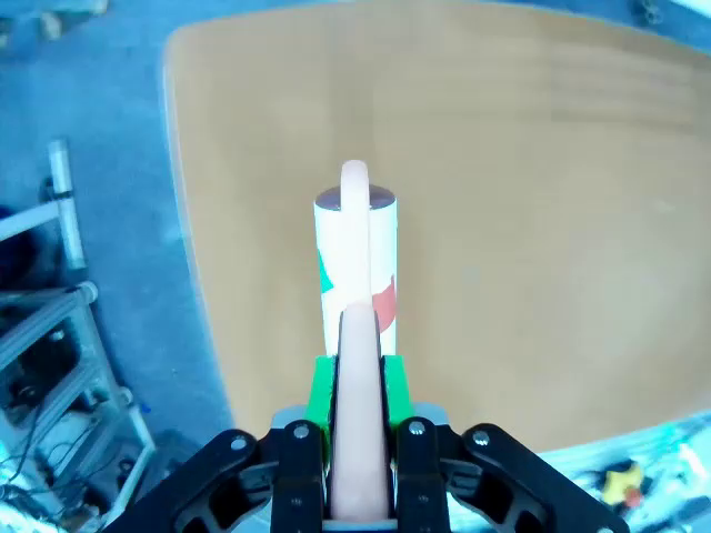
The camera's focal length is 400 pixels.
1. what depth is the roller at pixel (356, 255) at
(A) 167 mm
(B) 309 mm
(A)
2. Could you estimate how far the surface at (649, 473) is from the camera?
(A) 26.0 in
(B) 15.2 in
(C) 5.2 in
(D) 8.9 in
(A)
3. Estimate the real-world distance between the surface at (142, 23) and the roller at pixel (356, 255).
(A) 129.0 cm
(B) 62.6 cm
(A)
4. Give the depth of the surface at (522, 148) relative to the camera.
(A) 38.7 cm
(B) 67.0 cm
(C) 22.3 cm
(A)
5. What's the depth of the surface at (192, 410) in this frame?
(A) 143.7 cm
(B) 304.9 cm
(A)
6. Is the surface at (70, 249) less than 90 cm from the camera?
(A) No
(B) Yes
(A)
